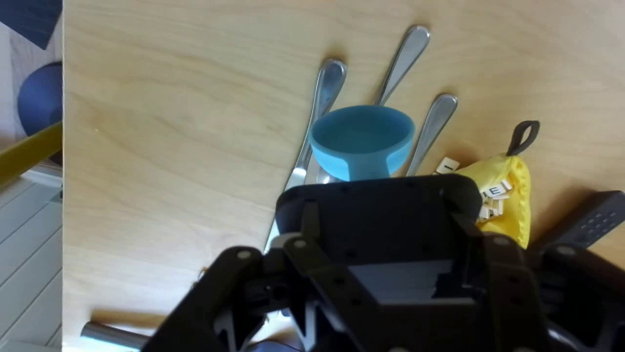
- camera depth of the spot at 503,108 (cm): 36.7
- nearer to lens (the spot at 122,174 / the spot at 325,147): spot at 325,147
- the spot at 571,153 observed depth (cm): 39.6
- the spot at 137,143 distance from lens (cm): 36.7
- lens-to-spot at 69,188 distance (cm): 38.7
